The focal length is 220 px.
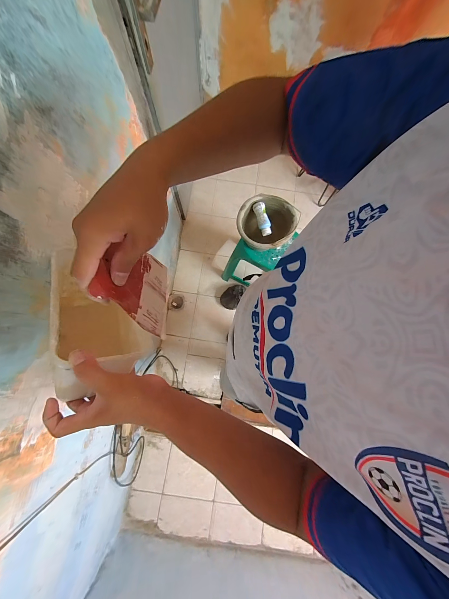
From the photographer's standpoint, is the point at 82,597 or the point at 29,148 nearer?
the point at 29,148

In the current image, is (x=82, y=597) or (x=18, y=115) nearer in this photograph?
(x=18, y=115)

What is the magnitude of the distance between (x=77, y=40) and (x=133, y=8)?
1.001 ft

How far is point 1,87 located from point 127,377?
0.476 metres

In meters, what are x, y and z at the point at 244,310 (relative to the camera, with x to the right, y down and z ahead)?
(0.039, 0.020, 0.424)

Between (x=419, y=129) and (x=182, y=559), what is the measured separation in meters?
1.768

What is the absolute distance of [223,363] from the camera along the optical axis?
4.774ft

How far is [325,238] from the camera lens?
0.875 ft

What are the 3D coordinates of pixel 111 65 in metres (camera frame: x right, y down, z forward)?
(-0.291, -0.605, 0.579)

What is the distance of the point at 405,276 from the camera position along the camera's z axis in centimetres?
17.5

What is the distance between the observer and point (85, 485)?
2.583ft

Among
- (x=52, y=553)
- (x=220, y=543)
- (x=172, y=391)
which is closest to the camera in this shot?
(x=172, y=391)

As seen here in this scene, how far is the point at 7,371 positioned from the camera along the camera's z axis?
0.423 metres

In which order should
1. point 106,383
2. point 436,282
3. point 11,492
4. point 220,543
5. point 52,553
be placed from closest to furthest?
point 436,282 → point 106,383 → point 11,492 → point 52,553 → point 220,543

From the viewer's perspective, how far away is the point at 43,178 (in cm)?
43.3

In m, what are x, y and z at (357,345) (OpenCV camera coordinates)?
(0.121, 0.042, 0.202)

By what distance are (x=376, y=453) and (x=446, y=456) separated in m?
0.042

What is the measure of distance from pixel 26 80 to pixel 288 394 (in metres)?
0.639

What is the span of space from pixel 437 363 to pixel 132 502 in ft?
5.454

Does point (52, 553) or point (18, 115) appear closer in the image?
point (18, 115)

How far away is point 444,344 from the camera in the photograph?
149 mm

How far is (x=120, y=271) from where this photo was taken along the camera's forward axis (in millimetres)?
244

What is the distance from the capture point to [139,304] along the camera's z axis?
27.1 cm
